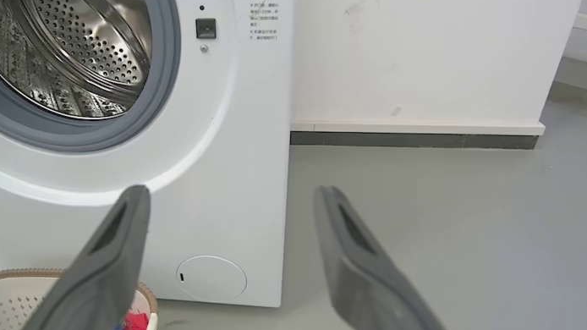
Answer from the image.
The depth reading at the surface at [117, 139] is 0.53 metres.
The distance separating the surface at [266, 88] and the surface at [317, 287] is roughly 0.44 metres.
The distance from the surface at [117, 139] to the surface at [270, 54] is 0.24 metres.
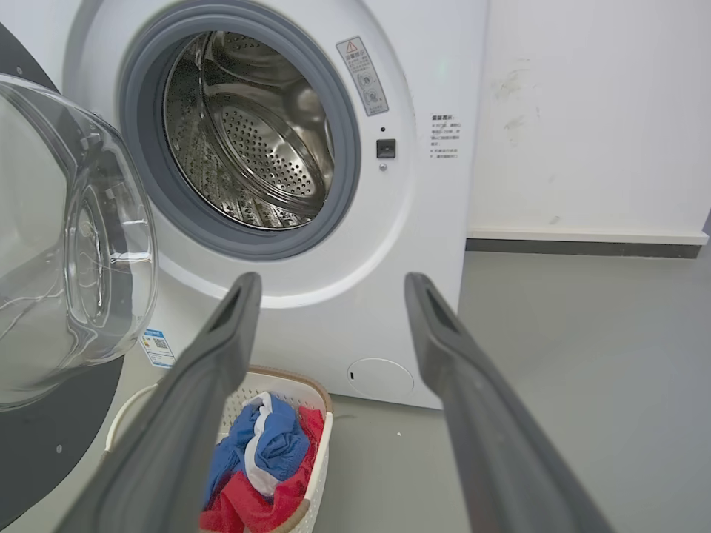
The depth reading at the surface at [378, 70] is 0.39 metres.
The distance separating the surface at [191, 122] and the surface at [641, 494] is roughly 1.02 metres.
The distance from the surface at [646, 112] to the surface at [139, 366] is 1.30 metres.
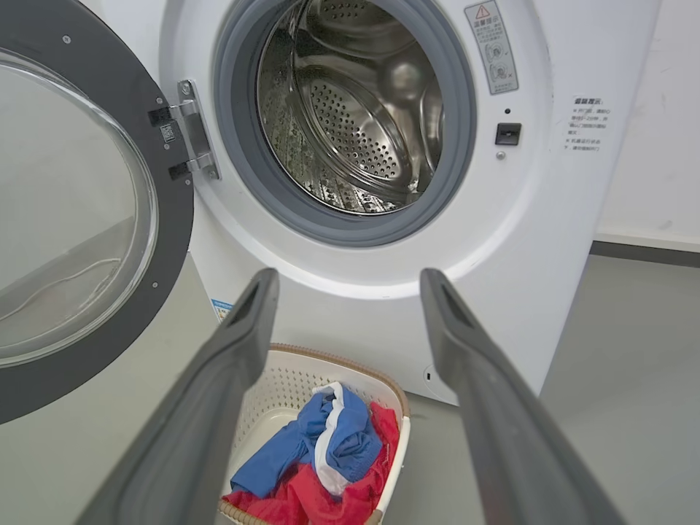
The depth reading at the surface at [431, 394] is 0.63 metres.
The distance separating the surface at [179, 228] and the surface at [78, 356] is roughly 0.21 metres.
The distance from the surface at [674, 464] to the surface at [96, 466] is 0.94 metres.
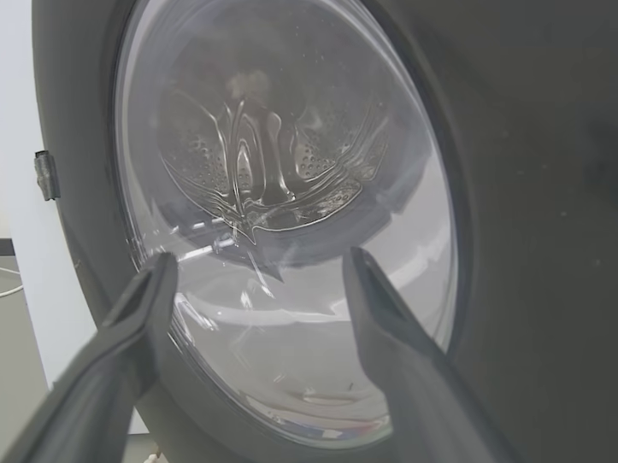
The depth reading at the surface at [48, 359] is 0.52 metres.
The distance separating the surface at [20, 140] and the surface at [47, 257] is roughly 0.13 metres.
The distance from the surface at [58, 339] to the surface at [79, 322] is 0.04 metres.
